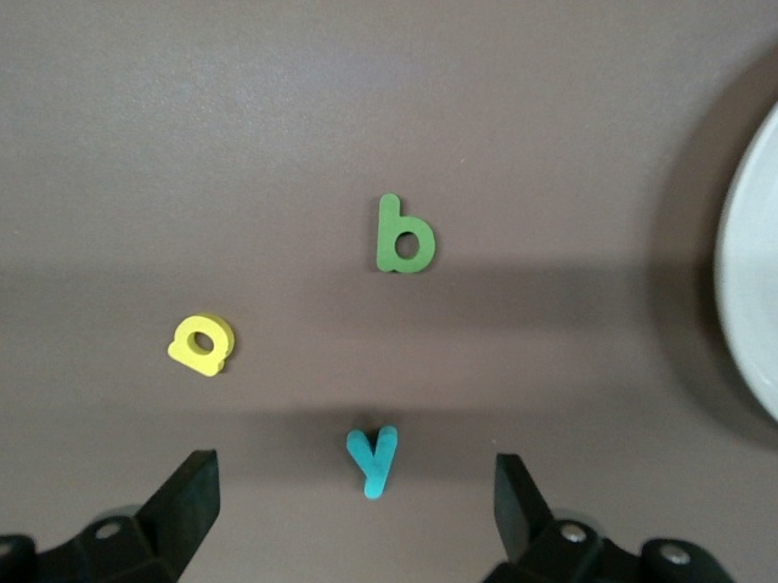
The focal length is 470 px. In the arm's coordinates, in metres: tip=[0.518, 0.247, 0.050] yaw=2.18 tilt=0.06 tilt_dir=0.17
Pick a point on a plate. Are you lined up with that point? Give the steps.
Plate: at (747, 245)
Going straight down, the gripper lands at: (370, 400)
Offset right in the image ≈ 0.154 m
Offset up in the image ≈ 0.072 m
Image right, in the arm's axes = (cos(yaw), sin(yaw)) = (cos(2.18), sin(2.18)) = (-0.572, 0.820)
Image up, in the arm's axes = (-sin(yaw), cos(yaw)) = (-0.820, -0.572)
Move = offset right × image right + offset up × image up = 0.154 × (-0.572, 0.820) + 0.072 × (-0.820, -0.572) = (-0.147, 0.085) m
Target = tip + move = (0.518, 0.247) + (-0.147, 0.085) = (0.371, 0.332) m
Distance to move = √((-0.147)² + 0.085²) = 0.170 m
Lined up (within 0.02 m)? 0.170 ≥ 0.02, so no
